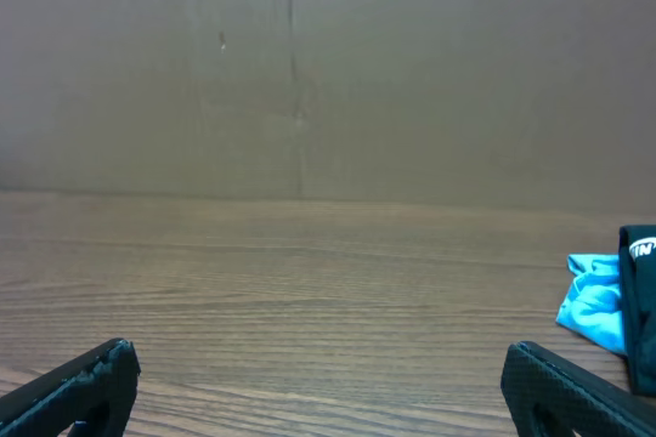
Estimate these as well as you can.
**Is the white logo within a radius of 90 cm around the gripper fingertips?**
yes

